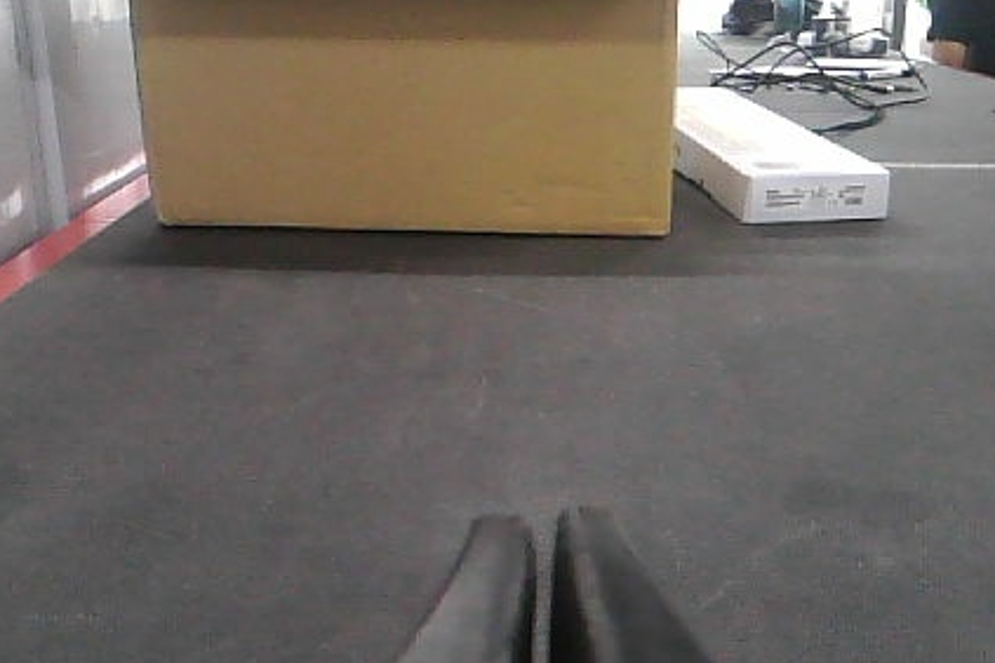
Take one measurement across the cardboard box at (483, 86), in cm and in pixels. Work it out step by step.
Physical size: about 43.6 cm
Opposite edges: (139, 79), (673, 90)
Apparent size = sqrt((673 - 139)^2 + (90 - 79)^2) = 534 px
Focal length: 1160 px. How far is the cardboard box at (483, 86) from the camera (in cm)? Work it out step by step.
Distance from the camera = focal length * physical size / apparent size = 1160 * 43.6 / 534 = 94.7 cm
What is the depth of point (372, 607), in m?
0.455
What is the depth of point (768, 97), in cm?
182.1
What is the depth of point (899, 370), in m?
0.703
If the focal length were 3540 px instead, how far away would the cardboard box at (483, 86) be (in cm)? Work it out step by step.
Distance from the camera = focal length * physical size / apparent size = 3540 * 43.6 / 534 = 289.0 cm
